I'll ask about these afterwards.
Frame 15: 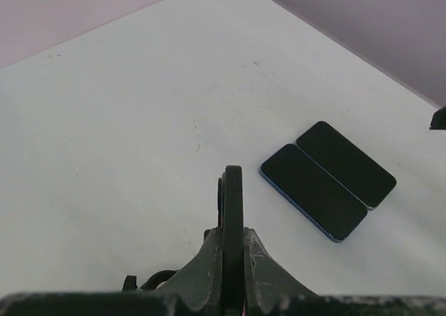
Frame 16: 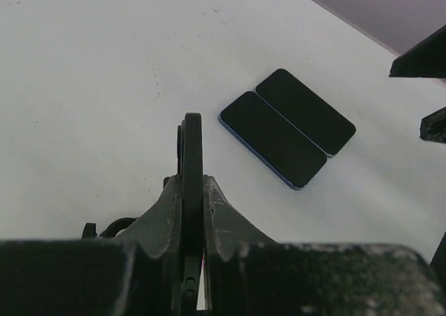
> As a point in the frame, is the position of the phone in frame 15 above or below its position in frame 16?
below
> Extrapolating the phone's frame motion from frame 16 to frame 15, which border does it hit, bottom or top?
bottom
